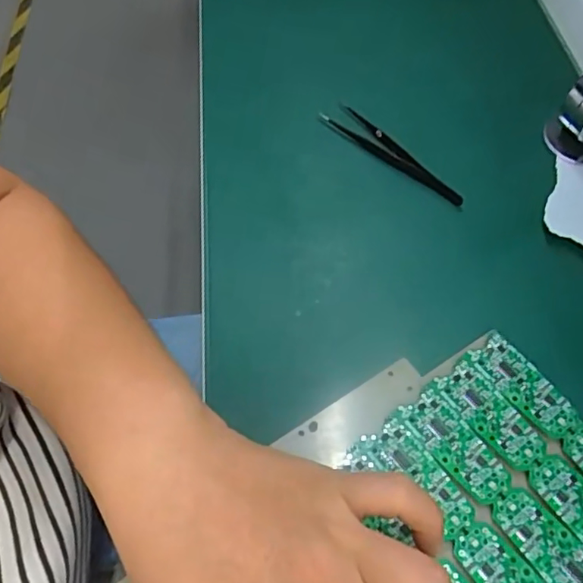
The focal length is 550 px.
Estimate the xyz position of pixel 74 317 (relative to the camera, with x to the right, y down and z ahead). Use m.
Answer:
(-0.108, 0.013, 0.273)

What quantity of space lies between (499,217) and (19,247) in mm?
288

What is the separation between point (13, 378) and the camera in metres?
0.299

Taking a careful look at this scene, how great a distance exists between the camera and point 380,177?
1.258 feet

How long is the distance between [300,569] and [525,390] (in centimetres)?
16.3

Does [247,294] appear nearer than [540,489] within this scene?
No

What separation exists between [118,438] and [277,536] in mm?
76

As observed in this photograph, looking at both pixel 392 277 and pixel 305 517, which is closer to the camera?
pixel 305 517

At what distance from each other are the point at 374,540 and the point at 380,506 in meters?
0.014

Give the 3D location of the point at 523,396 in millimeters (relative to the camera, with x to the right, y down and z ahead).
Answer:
(124, 56, 291)

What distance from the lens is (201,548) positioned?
0.197m

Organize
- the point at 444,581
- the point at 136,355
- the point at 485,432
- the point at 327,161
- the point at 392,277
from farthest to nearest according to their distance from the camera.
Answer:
1. the point at 327,161
2. the point at 392,277
3. the point at 485,432
4. the point at 136,355
5. the point at 444,581

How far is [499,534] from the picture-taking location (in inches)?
10.18

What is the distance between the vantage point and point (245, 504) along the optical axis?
0.208 m

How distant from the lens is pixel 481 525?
0.262m

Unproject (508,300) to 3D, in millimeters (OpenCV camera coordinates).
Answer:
(133, 6, 334)

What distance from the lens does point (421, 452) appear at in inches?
10.97

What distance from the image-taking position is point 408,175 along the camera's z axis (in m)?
0.380

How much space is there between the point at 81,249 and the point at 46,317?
0.048 meters

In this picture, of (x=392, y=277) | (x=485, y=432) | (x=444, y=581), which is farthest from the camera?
(x=392, y=277)

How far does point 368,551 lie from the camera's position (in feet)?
0.667

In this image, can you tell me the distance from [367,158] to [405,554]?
0.271m

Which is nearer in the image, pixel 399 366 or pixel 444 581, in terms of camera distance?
pixel 444 581
